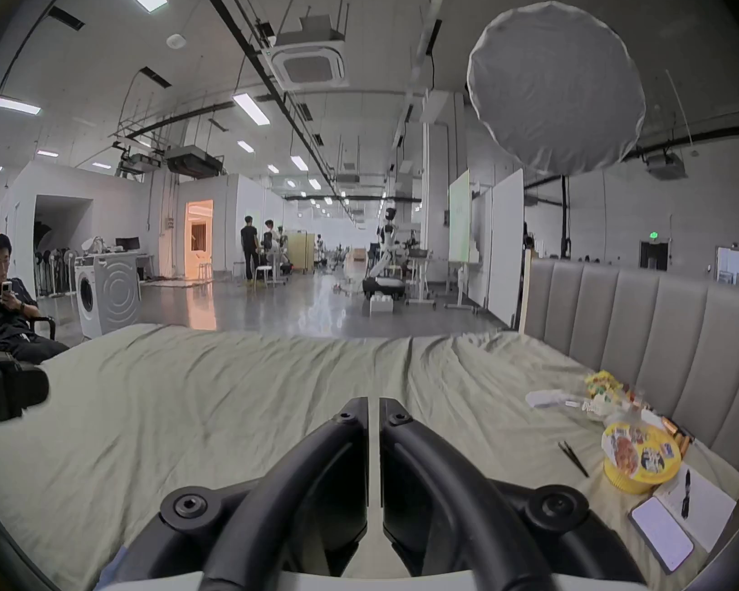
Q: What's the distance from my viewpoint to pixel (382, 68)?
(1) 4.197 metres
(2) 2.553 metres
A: 1
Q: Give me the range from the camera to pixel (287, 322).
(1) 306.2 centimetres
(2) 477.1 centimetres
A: 1
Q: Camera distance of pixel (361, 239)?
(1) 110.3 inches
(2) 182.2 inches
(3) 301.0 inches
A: 3
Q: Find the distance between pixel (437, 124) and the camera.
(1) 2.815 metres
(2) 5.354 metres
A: 2
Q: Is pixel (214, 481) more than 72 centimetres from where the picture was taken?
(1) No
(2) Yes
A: 1
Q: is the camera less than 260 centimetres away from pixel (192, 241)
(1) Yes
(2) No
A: 2
